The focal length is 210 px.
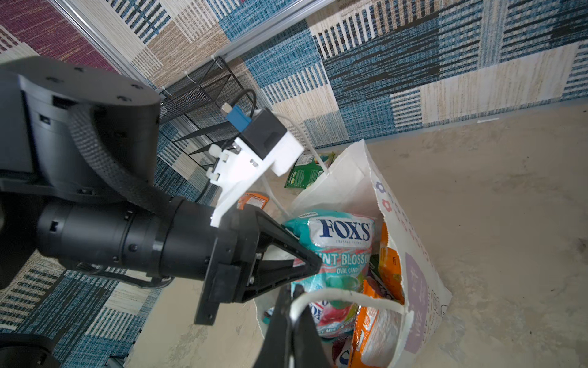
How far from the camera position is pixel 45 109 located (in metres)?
0.10

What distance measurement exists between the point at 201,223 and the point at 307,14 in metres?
0.46

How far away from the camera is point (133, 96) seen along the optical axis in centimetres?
11.9

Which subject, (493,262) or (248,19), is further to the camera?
(248,19)

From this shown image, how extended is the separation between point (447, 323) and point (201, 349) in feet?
1.72

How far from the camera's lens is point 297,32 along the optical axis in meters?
0.51

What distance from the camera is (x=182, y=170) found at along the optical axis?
87.8 centimetres

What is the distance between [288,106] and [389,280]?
0.57 m

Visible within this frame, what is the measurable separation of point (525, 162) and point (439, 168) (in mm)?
138

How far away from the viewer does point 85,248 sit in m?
0.13

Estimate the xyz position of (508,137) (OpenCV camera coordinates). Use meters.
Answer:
(0.472, -0.090, 0.447)

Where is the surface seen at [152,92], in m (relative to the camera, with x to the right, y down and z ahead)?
(-0.089, -0.054, 0.133)

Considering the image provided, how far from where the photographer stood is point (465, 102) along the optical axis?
1.698 ft

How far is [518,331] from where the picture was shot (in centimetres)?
28.7

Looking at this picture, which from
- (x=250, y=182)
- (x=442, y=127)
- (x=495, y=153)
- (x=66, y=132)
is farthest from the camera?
(x=442, y=127)

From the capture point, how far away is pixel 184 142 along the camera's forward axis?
2.842 ft

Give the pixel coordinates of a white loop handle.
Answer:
[350, 299]

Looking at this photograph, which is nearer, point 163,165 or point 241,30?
point 241,30
